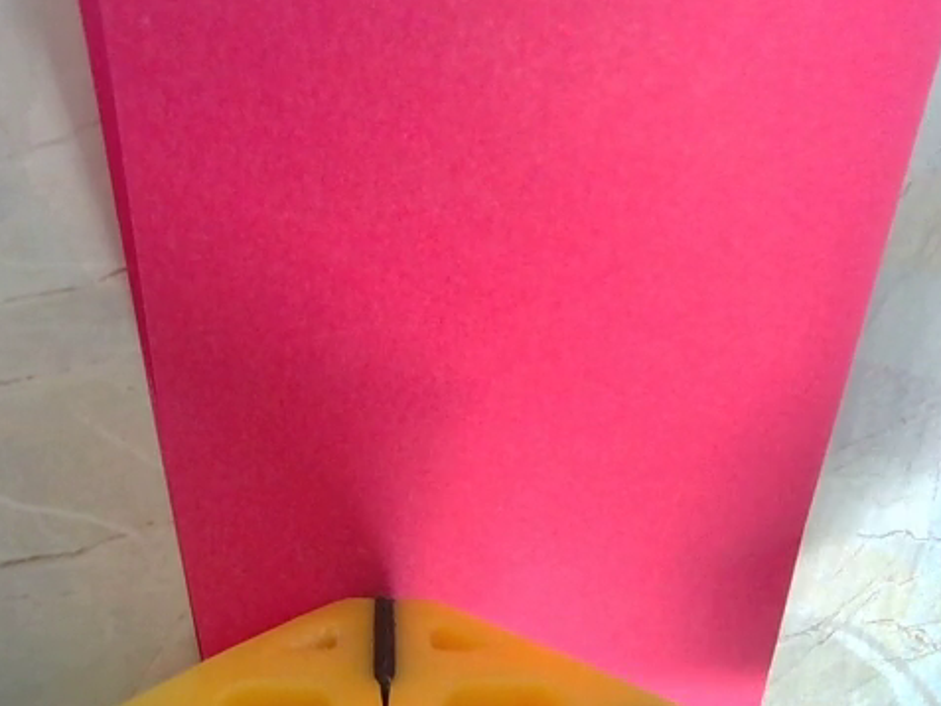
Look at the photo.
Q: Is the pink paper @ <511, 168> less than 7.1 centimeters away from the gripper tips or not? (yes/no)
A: yes
